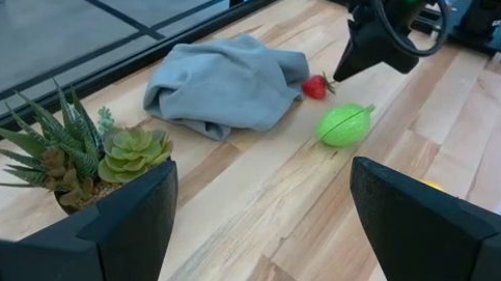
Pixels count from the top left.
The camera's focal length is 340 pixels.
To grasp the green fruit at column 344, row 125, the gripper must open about 6 cm.
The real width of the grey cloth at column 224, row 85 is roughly 18 cm.
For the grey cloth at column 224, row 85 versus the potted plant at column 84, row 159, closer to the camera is the potted plant.
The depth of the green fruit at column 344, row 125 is 39 cm.
